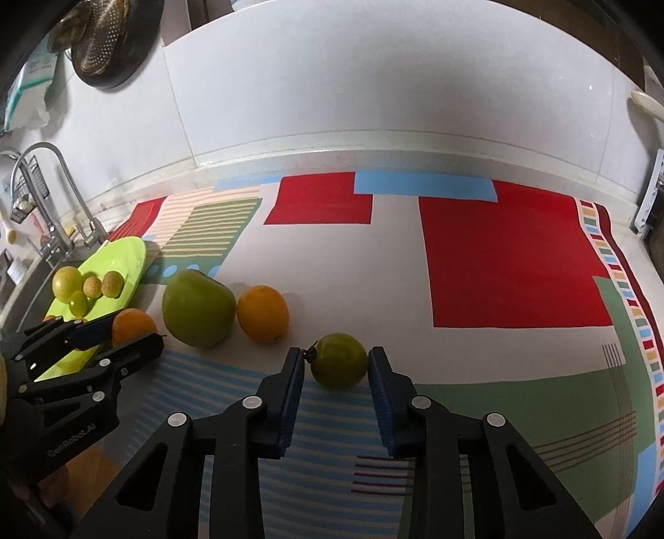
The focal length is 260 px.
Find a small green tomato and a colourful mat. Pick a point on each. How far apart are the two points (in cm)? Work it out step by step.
Small green tomato: pixel (340, 367), depth ≈ 10.8 cm
Colourful mat: pixel (498, 257), depth ≈ 17.9 cm
Offset across the image ≈ 14.4 cm
Depth offset = 17.9 − 10.8 = 7.1 cm
Total distance = √(offset across the image² + depth offset²) = √(14.4² + 7.1²) = 16.1 cm
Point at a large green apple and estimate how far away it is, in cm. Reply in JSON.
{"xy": [197, 307], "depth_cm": 12.8}
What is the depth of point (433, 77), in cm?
18.7
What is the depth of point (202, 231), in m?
0.254
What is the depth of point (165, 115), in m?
0.245
